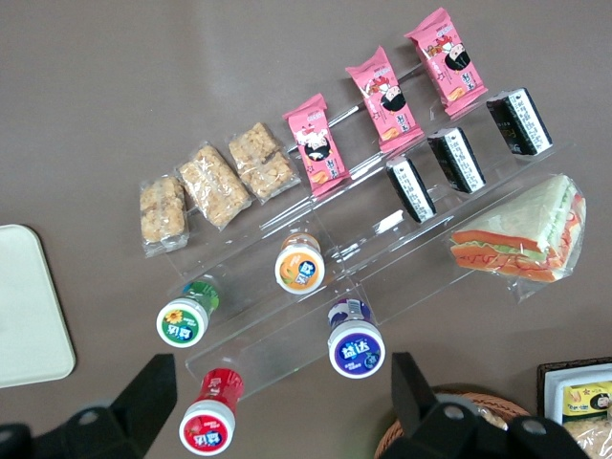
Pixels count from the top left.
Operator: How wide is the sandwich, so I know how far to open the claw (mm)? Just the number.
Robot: 125
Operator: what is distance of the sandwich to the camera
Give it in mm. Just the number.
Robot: 327
